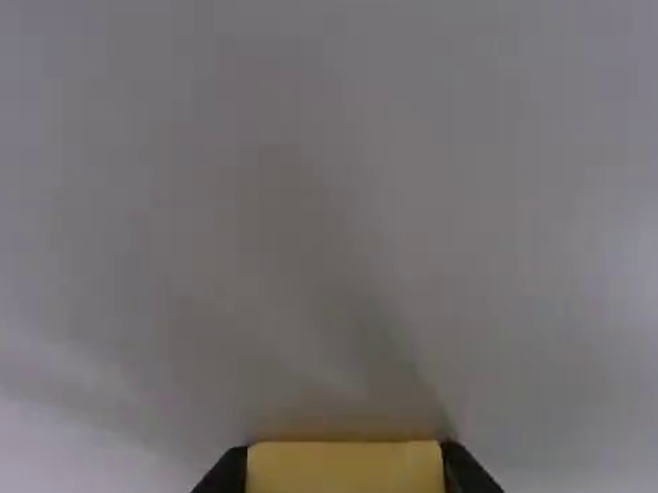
The distance between the lens and the point at (611, 137) is 2.4 inches.
Between the point at (401, 292) and the point at (241, 389), the distance is 1.3 inches.
The distance between the lens and the point at (181, 425) is 3.6 inches.
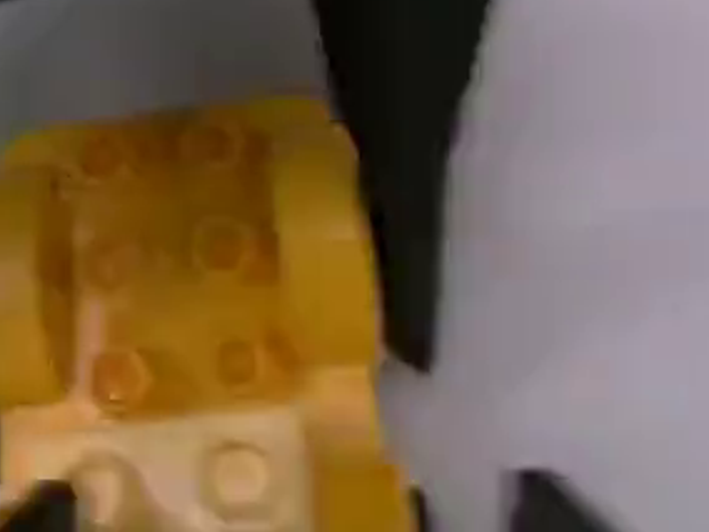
The distance between the lens and the point at (131, 440) is 4.8 inches.
Between the point at (68, 13) and the point at (398, 11), the distance is 3.4 inches.
The distance between the lens and the point at (405, 61) is 4.6 inches.
